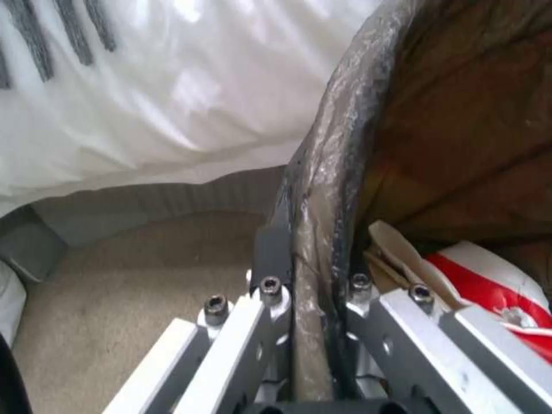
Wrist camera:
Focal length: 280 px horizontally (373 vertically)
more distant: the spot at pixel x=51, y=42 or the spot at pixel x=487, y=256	The spot at pixel x=51, y=42
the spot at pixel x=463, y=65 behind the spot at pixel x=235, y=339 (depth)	66 mm
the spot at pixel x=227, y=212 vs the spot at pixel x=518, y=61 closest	The spot at pixel x=518, y=61
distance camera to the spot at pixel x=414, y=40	121 mm
